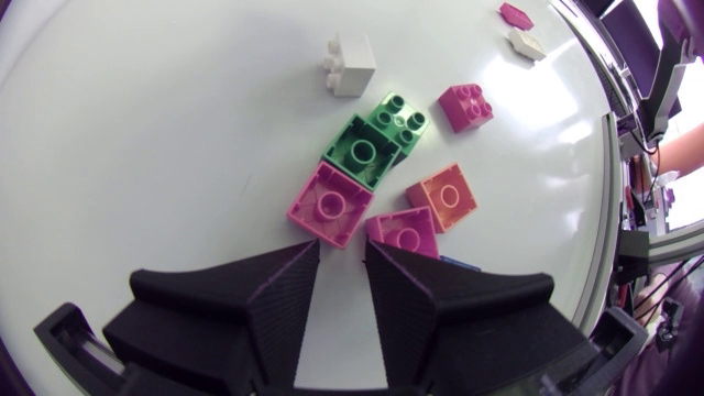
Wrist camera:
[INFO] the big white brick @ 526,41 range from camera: 9 in
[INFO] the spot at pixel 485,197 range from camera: 6 in
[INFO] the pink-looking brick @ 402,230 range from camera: 5 in
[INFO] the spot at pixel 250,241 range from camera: 5 in
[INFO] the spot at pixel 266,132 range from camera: 6 in
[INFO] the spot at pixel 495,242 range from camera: 6 in
